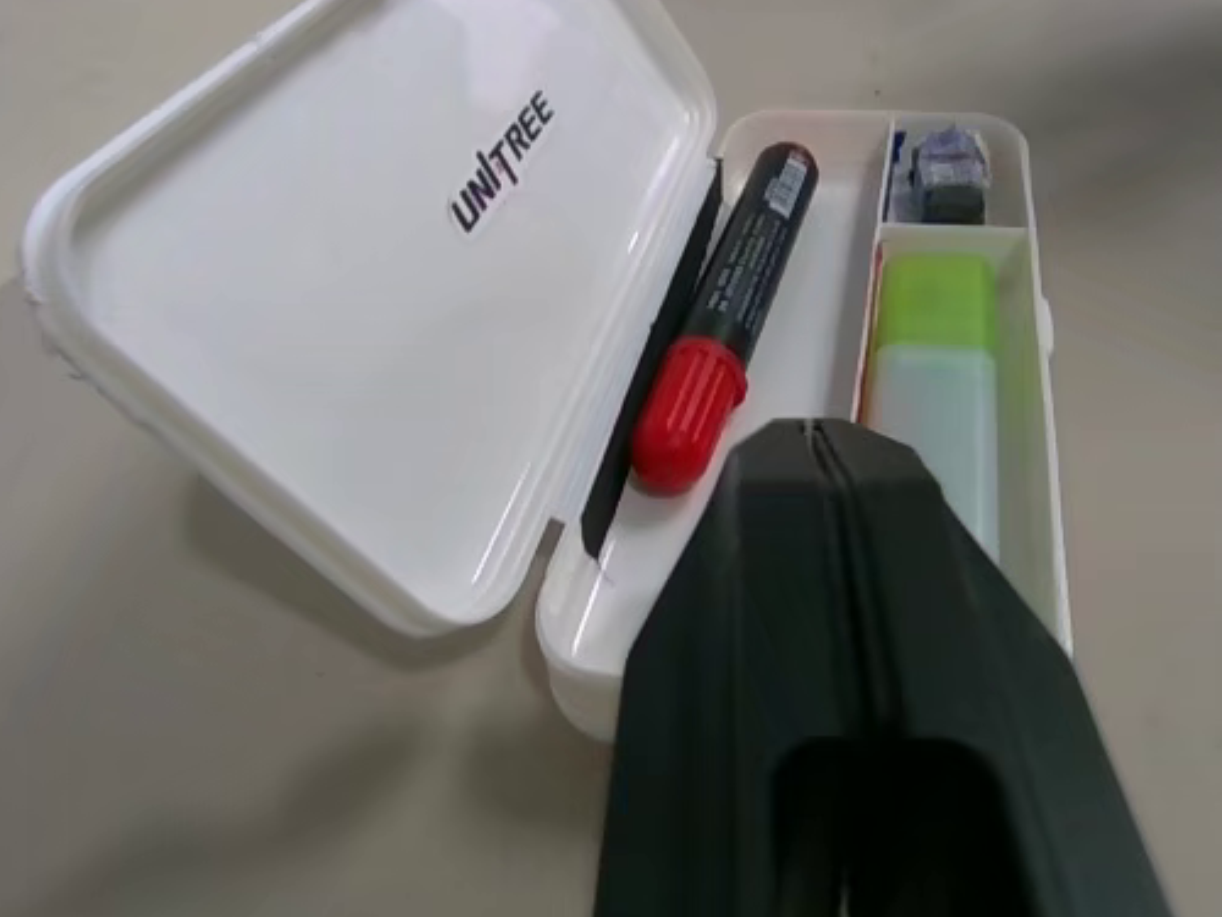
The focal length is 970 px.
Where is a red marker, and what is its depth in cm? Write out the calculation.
Location: (700, 390)
Edges: (692, 304), (758, 332)
Size in the image = √((758 − 692)² + (332 − 304)²) = 72 px
True size ≈ 1.6 cm
Distance = focal length × true size ÷ size in the image = 970 × 1.6 ÷ 72 = 21.6 cm
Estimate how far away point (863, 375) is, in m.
0.210
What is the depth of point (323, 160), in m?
0.163
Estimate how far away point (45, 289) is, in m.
0.117
